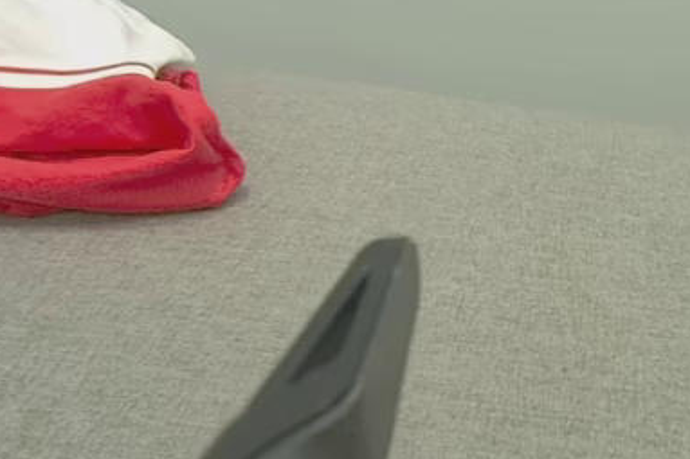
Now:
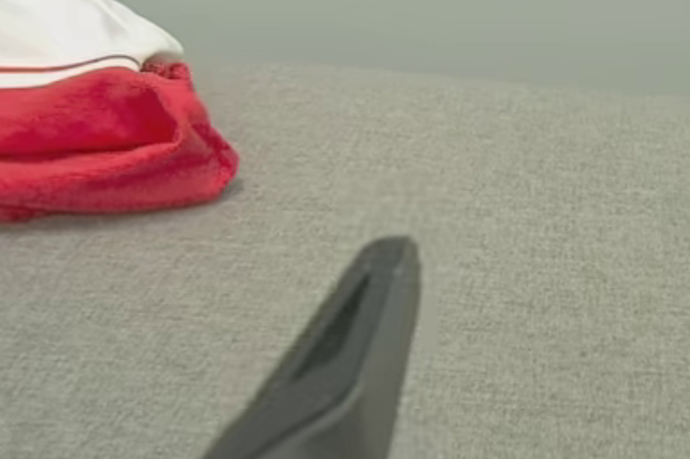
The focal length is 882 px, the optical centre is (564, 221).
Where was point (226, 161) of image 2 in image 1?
[233, 168]
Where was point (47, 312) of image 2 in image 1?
[58, 305]
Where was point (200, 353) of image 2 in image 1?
[203, 352]
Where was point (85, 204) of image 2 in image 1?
[97, 204]
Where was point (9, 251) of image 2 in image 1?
[22, 245]
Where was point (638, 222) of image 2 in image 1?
[623, 246]
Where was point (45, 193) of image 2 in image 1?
[60, 191]
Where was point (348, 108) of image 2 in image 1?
[351, 123]
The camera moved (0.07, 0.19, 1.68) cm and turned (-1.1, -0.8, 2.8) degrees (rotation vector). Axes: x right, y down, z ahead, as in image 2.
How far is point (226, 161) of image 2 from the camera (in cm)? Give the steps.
In image 1: (233, 168)
Lens distortion: small
Corrected for the turn = (233, 168) rotated by (1.1, 0.8, -2.8) degrees = (244, 167)
Shift in x = 244 − 226 = 18 px
Pixels from centre = 244 − 564 = -320 px
Depth = (focal length × move right − pixels from centre × move ahead) ÷ shift = (882 × 0.07 − (-320) × 1.68) ÷ 18 = (61.74 − (-537.6)) ÷ 18 = 599.34 ÷ 18 = 33.3 cm
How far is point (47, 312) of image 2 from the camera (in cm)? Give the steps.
In image 1: (58, 305)
Lens distortion: small
Corrected for the turn = (58, 305) rotated by (1.1, 0.8, -2.8) degrees = (79, 311)
Shift in x = 79 − 47 = 32 px
Pixels from centre = 79 − 564 = -485 px
Depth = (focal length × move right − pixels from centre × move ahead) ÷ shift = (882 × 0.07 − (-485) × 1.68) ÷ 32 = (61.74 − (-814.8)) ÷ 32 = 876.54 ÷ 32 = 27.4 cm
